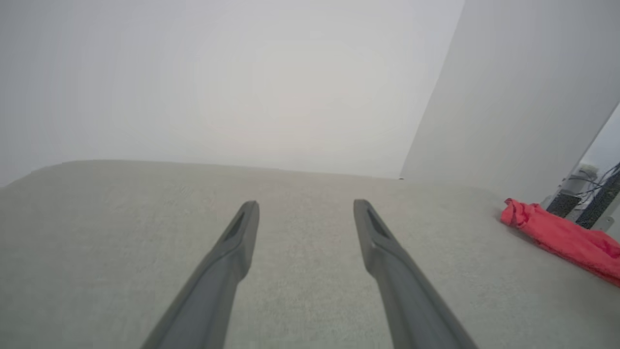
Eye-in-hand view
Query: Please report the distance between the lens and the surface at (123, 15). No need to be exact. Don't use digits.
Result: forty-nine centimetres
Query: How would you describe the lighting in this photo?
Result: The lighting is dim and diffuse, without strong shadows.
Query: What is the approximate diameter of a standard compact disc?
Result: A standard compact disc is approximately 12 centimetres in diameter.
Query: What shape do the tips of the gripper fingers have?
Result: The fingers are elongated and narrow towards blunt tips.
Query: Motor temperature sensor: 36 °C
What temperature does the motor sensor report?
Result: 36 °C
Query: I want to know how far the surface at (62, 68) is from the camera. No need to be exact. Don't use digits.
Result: fifty-one centimetres
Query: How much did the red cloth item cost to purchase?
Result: The photo cannot tell its price.
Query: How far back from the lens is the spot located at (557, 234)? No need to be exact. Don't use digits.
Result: forty centimetres
